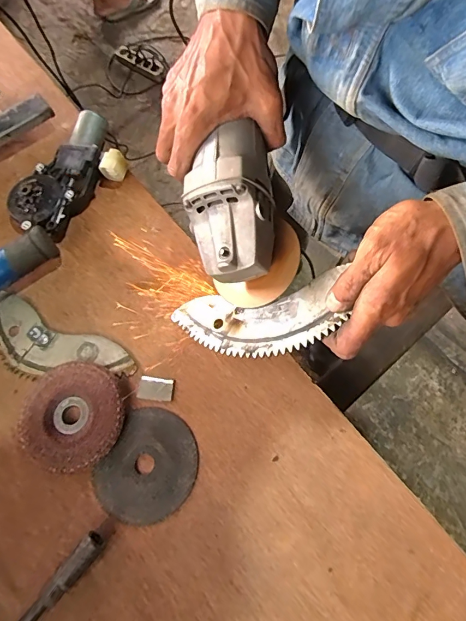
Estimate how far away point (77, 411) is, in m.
0.337
